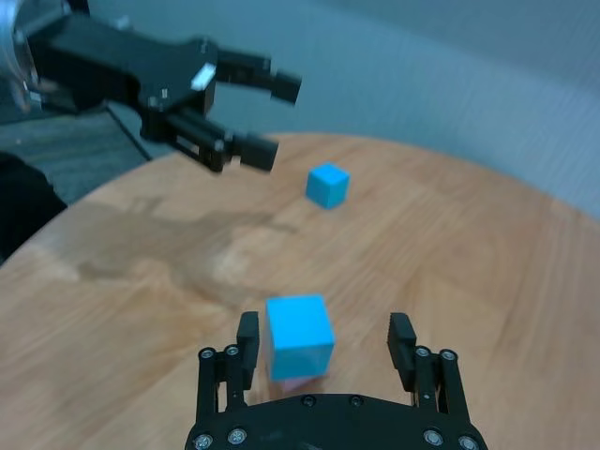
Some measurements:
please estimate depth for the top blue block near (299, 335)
17.9 cm.
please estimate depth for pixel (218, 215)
34.0 cm.
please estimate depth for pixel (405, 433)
10.0 cm.
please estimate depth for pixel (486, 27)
44.9 cm.
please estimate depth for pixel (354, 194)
39.7 cm.
